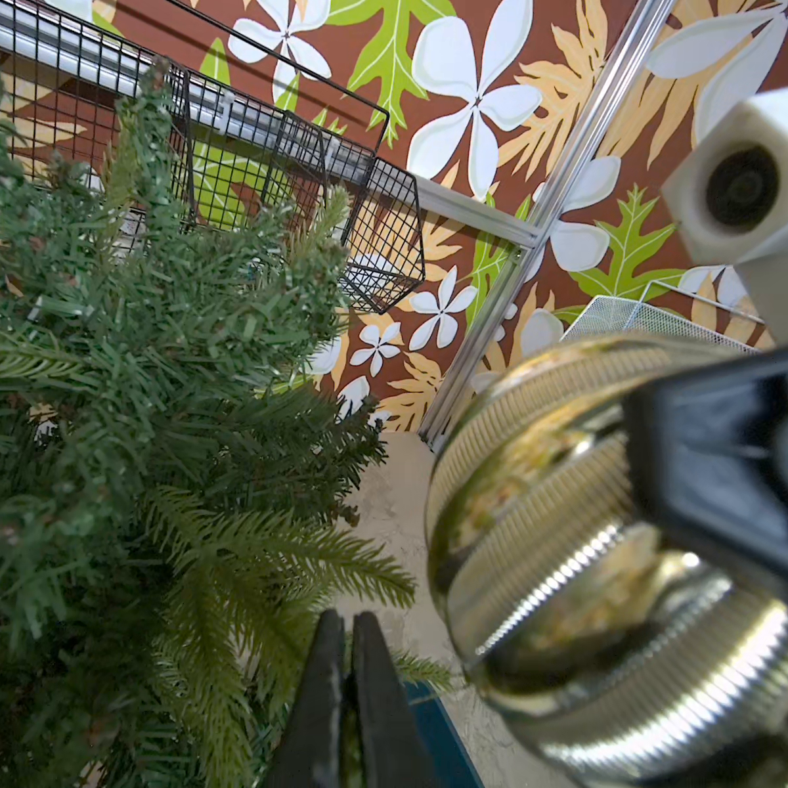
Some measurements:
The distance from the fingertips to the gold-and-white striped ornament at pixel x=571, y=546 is six centimetres.
